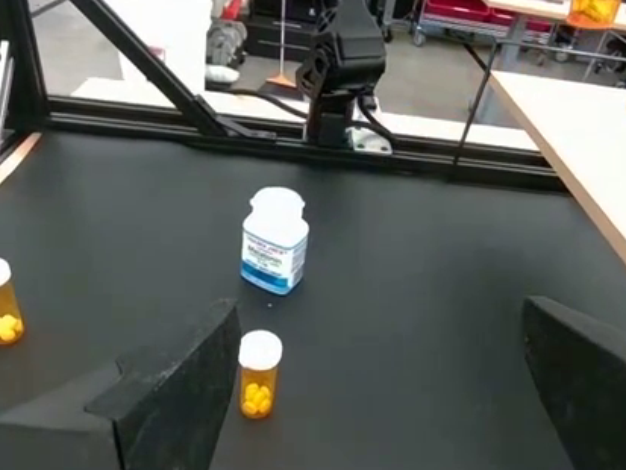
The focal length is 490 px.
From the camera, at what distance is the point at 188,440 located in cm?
7.8

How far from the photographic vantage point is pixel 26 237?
1.478 ft

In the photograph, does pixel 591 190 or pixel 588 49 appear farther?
pixel 588 49

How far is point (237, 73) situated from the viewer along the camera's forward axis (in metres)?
2.786

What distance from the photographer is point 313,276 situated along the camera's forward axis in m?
0.454

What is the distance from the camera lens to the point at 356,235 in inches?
20.16

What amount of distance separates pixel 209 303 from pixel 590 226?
46.6 centimetres

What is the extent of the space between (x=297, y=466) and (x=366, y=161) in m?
0.399

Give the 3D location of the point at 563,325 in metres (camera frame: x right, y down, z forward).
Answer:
(0.046, 0.017, 0.088)

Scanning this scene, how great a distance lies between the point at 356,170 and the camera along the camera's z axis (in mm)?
618

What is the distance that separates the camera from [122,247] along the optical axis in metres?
0.454

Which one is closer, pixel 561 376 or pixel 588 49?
pixel 561 376

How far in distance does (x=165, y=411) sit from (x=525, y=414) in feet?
1.182

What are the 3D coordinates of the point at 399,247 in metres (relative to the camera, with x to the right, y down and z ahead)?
(0.090, 0.013, 0.505)

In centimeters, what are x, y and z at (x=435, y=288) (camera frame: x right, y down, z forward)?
(11.7, 5.1, 46.2)

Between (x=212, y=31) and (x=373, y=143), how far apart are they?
243.9cm

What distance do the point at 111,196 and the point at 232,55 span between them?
8.462 feet

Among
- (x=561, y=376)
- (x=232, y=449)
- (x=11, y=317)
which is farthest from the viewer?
(x=11, y=317)

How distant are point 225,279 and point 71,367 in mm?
137

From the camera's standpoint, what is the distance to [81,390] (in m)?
0.066

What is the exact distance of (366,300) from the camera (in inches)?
17.21

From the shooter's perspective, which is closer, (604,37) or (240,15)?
(604,37)

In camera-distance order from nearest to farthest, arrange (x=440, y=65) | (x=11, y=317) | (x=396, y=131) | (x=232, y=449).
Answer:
(x=232, y=449)
(x=11, y=317)
(x=396, y=131)
(x=440, y=65)
